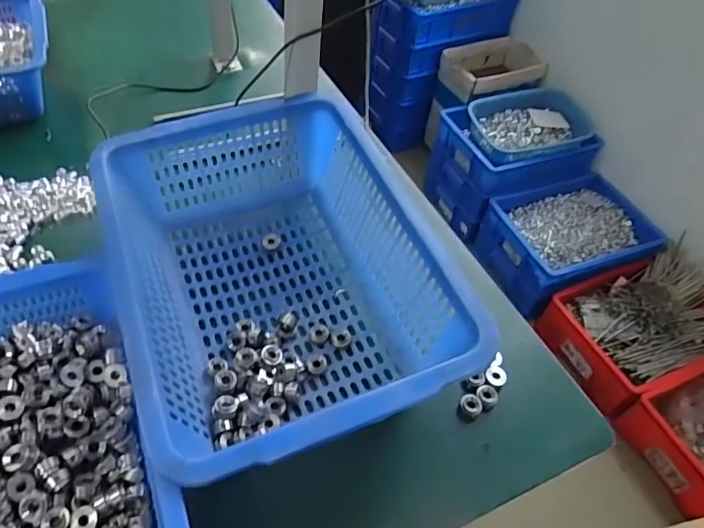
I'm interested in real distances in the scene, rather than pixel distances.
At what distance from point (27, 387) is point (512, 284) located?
135.1cm

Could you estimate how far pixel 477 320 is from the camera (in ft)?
1.317

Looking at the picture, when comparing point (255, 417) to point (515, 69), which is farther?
point (515, 69)

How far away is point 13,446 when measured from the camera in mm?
375

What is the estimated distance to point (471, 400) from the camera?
1.565 feet

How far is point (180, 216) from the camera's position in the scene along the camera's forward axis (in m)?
0.575

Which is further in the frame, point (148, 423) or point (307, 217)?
point (307, 217)

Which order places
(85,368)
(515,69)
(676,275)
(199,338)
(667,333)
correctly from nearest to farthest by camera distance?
1. (85,368)
2. (199,338)
3. (667,333)
4. (676,275)
5. (515,69)

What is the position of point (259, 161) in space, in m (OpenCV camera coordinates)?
(-0.107, -0.118, 0.576)

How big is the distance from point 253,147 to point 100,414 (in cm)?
31.4

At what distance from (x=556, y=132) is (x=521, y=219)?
35.9 centimetres

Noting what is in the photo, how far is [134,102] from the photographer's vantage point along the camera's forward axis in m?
0.742

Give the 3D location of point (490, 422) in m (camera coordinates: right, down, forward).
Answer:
(0.128, 0.147, 0.475)

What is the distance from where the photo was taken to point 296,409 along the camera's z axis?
0.461m

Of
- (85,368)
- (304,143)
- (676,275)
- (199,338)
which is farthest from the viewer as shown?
(676,275)

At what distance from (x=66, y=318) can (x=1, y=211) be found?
0.224 metres

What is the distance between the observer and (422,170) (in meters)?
2.066

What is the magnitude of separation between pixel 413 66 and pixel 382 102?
9.52 inches

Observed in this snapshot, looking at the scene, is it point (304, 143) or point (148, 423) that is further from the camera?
point (304, 143)

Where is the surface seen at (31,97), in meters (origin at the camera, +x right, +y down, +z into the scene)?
(-0.433, -0.224, 0.660)

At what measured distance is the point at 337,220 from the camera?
0.581 meters

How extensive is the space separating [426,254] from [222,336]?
0.221 metres

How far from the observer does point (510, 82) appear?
175.3 centimetres
